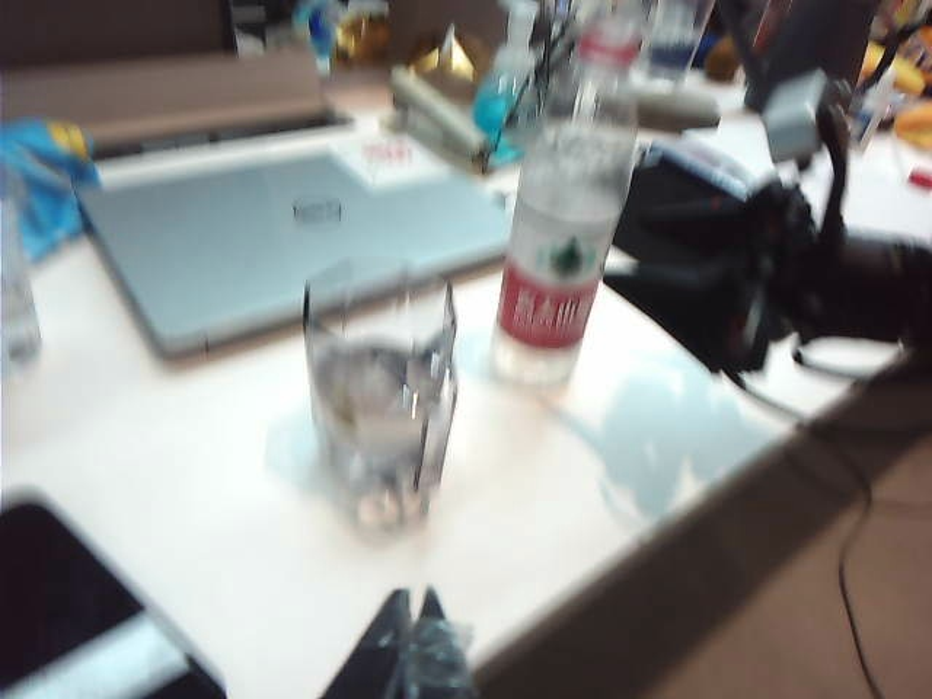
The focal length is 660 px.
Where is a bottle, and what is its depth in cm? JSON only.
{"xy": [577, 166], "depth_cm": 36.3}
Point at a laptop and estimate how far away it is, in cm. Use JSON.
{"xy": [211, 254], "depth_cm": 49.7}
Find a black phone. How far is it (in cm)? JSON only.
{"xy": [79, 637], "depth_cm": 28.7}
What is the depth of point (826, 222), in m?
0.347
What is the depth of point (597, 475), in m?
0.408
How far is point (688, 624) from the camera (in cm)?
119.0
